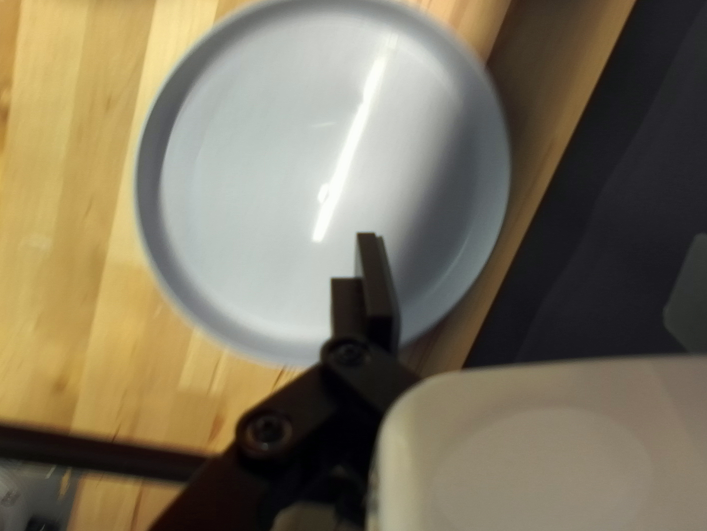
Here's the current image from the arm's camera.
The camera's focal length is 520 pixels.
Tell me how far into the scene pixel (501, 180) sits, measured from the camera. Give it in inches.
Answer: 14.2 in
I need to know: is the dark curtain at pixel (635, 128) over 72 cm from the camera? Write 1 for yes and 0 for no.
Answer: 0
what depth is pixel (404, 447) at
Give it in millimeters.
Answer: 70 mm
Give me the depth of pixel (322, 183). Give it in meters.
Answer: 0.353 m
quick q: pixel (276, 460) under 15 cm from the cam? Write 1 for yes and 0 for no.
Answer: 1
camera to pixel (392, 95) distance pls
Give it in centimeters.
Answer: 33.9 cm
